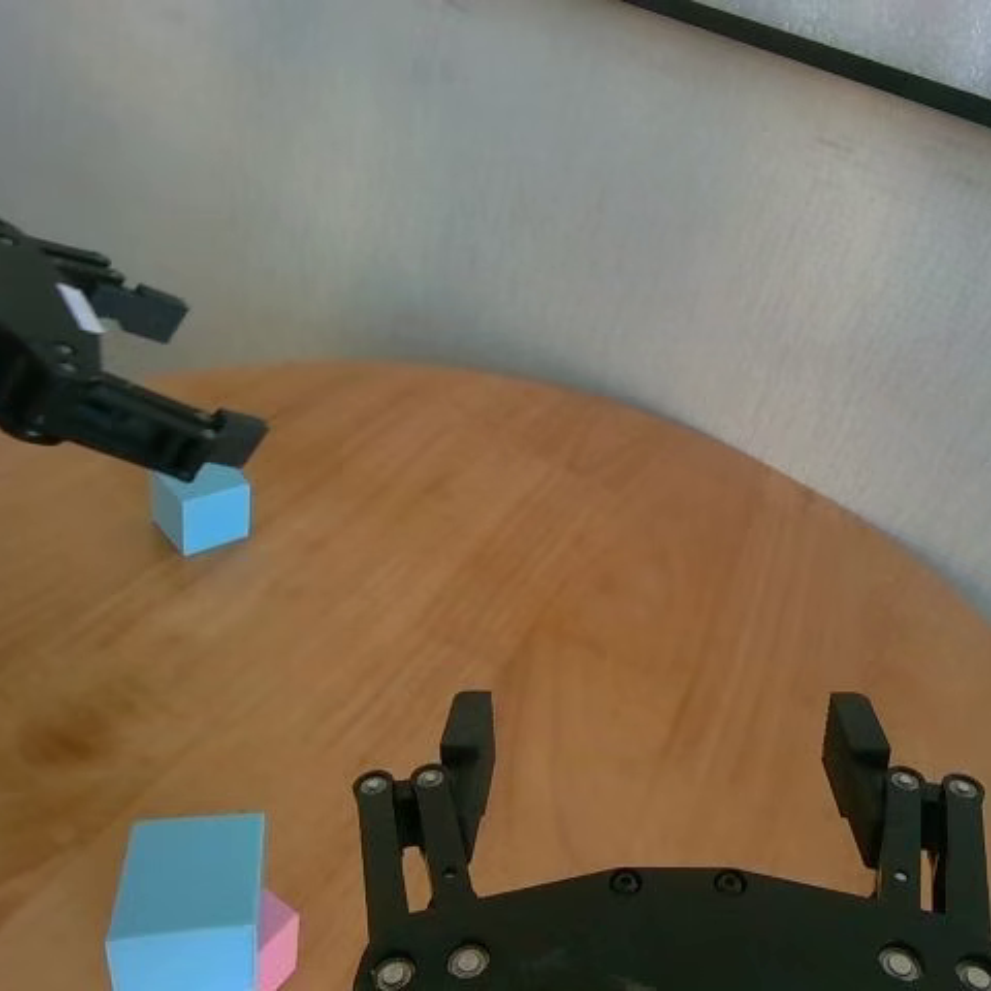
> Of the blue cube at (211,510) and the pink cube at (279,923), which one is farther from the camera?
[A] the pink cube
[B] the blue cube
[B]
